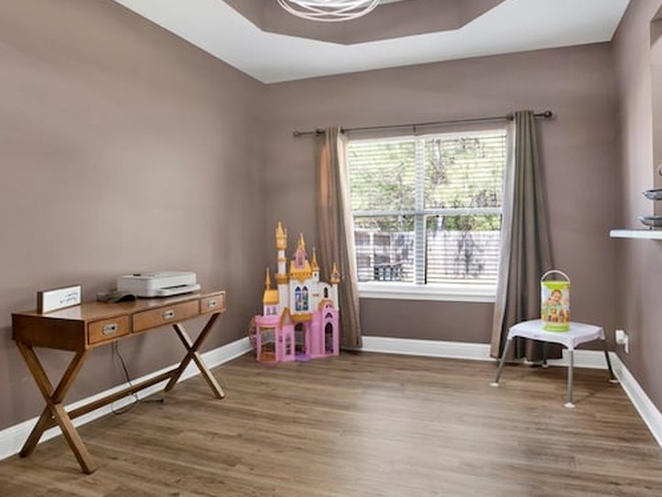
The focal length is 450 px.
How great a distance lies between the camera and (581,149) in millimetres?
3629

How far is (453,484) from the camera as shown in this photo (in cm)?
204

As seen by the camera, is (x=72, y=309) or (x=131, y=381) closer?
(x=72, y=309)

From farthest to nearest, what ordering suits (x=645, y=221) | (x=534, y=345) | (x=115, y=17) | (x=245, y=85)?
1. (x=245, y=85)
2. (x=534, y=345)
3. (x=115, y=17)
4. (x=645, y=221)

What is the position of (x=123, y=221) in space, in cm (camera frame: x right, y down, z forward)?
(-140, -18, 309)

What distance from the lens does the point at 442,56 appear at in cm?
392

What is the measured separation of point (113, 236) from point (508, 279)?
3046mm

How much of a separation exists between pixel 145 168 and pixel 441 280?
269 cm

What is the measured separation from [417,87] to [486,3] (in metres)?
1.10

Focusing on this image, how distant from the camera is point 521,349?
12.4 ft

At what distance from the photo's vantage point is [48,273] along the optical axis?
8.60 feet

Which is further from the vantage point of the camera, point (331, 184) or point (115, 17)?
point (331, 184)

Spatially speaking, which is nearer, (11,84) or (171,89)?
(11,84)

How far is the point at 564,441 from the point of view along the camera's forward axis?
2403 mm

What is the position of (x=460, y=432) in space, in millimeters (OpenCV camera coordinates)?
(733, 1039, 2548)

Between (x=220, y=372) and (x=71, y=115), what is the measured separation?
86.0 inches

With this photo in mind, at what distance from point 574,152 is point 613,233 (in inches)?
50.9

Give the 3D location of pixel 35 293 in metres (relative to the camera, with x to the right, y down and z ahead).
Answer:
(-1.64, 0.25, 2.56)

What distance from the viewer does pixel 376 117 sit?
14.0ft

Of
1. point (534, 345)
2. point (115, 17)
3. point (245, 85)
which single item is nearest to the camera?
point (115, 17)

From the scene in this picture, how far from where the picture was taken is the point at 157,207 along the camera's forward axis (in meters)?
3.38

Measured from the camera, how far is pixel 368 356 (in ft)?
13.6

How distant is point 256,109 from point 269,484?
11.6 feet
